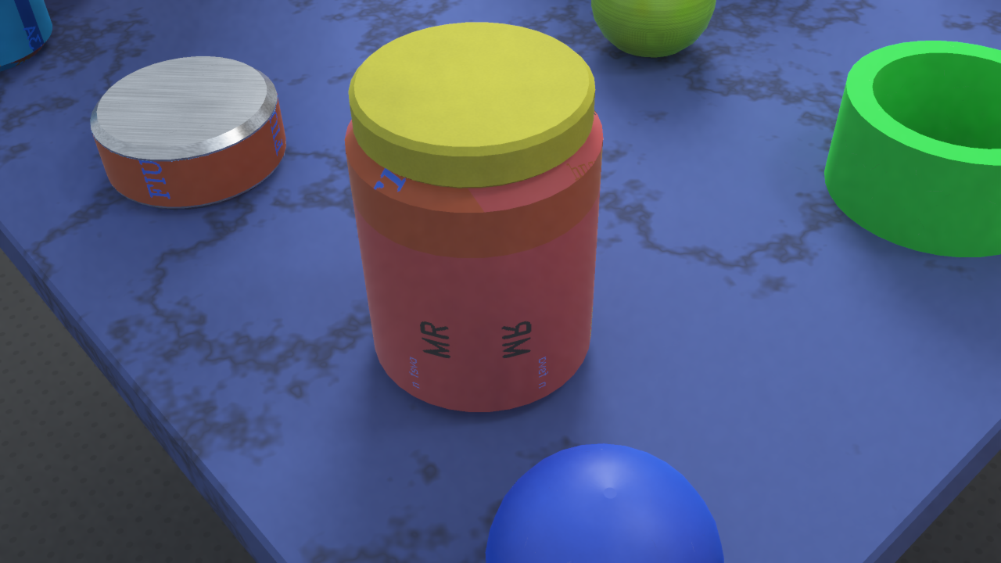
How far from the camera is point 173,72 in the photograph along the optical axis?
0.48m

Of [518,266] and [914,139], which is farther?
[914,139]

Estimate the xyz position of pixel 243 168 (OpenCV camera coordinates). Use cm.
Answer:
(-11.6, -5.1, 45.4)

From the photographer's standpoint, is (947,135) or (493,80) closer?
(493,80)

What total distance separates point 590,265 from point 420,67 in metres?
0.09

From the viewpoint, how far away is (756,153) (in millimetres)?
483

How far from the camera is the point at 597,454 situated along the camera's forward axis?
0.899 feet

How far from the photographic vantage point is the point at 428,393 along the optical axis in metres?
0.36

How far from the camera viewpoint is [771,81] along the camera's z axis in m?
0.53

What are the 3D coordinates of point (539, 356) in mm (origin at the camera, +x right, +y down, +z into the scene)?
(14, 26, 348)

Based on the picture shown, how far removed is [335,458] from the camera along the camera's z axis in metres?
0.35

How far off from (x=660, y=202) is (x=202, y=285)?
205 millimetres

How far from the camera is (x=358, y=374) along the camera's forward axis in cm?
38.2

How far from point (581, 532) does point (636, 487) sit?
0.77 inches

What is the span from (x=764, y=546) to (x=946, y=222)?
0.572 ft

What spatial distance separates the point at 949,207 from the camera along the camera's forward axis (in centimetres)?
41.0

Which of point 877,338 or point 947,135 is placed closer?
point 877,338
